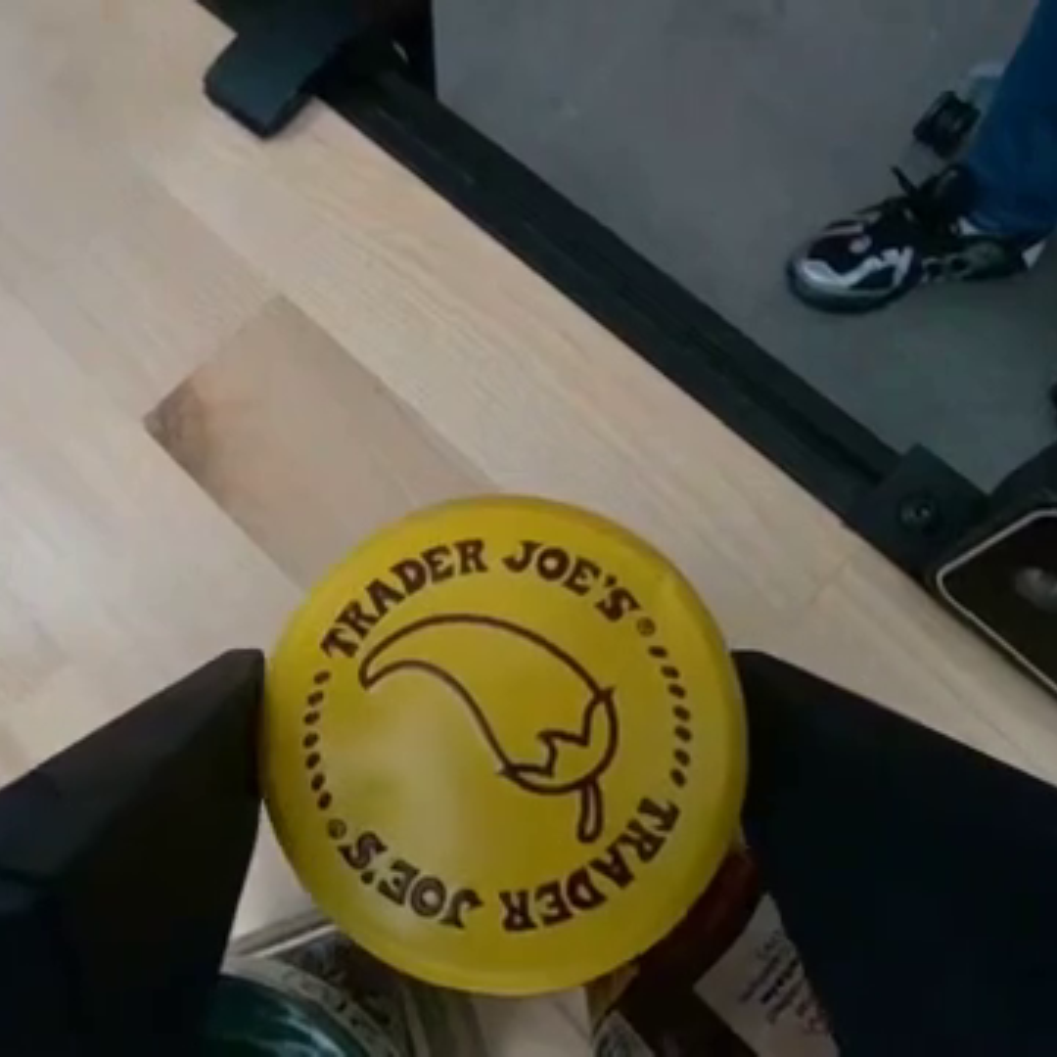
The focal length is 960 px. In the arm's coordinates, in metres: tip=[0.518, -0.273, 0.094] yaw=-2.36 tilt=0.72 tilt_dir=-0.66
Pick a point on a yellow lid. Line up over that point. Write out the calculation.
Yellow lid: at (506, 717)
Going straight down, the gripper lands at: (500, 705)
Error right in the picture ≈ 0.001 m
Error up in the picture ≈ -0.004 m
Picture right, in the arm's axes = (cos(yaw), sin(yaw)) = (cos(-2.36), sin(-2.36)) = (-0.710, -0.704)
Picture up, in the arm's axes = (-sin(yaw), cos(yaw)) = (0.704, -0.710)
Move = error right · picture right + error up · picture up = 0.001 · (-0.710, -0.704) + (-0.004) · (0.704, -0.710) = (-0.004, 0.002) m
Goal = tip + move = (0.518, -0.273) + (-0.004, 0.002) = (0.514, -0.271) m
Length of the move = √((-0.004)² + 0.002²) = 0.004 m
Lined up already (within 0.02 m)? 0.004 < 0.02, so yes
